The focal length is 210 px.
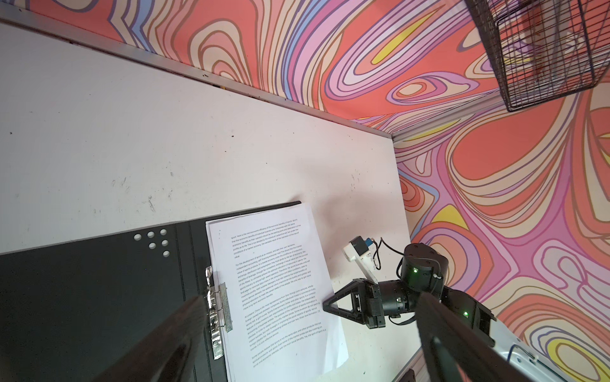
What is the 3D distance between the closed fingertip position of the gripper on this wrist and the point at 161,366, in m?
0.05

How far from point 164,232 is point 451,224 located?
0.86 meters

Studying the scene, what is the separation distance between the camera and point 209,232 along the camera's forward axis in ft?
1.16

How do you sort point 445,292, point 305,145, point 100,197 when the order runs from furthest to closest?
point 305,145, point 445,292, point 100,197

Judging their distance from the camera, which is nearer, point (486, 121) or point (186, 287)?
point (186, 287)

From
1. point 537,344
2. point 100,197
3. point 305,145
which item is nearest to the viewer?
point 100,197

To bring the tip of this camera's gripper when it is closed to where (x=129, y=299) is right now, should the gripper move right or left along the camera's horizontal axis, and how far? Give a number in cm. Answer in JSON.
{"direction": "left", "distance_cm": 23.0}

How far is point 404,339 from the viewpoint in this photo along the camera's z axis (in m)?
0.67

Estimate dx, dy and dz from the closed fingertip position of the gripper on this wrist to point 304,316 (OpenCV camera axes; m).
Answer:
(-0.004, 0.197, 0.348)

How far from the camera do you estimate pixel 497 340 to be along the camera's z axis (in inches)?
13.44

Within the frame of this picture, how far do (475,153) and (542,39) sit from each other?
0.34 m

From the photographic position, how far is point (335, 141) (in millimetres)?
619

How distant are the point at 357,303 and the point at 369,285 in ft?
0.14

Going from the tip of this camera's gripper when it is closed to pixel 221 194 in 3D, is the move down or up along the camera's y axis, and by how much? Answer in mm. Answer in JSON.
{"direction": "up", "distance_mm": 40}

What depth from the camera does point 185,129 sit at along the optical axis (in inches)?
14.20

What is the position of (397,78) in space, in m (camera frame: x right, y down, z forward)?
(0.234, -0.263, 0.550)

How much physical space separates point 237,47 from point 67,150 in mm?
286

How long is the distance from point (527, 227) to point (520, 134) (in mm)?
258

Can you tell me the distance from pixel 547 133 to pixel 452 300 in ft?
1.86

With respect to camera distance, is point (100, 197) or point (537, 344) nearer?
point (100, 197)

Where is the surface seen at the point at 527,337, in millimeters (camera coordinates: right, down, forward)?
(640, 403, 615)

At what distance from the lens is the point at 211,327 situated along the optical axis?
329 millimetres

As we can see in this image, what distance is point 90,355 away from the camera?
24.6cm

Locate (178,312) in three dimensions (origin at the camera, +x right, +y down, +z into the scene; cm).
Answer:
(-4.8, 4.4, 8.0)

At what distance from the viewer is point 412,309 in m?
0.40

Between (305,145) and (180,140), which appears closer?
(180,140)

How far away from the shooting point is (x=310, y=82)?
51.2cm
